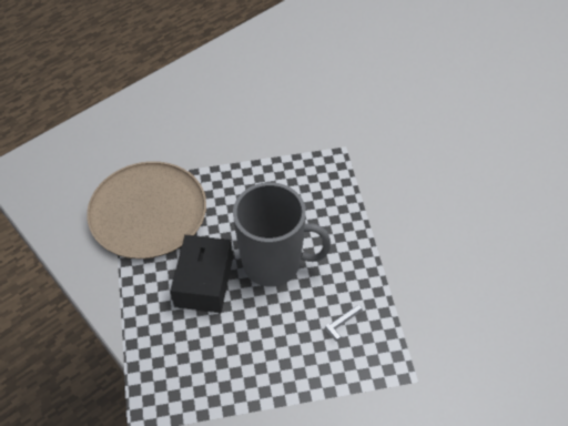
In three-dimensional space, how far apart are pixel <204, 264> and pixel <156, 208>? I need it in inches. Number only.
5.4
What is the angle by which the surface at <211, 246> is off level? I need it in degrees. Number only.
1
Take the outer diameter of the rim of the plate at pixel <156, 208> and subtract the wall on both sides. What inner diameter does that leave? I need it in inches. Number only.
5.9
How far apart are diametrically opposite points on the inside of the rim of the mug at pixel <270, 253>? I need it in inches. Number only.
2.9
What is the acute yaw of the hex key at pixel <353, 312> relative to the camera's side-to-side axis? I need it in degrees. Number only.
37
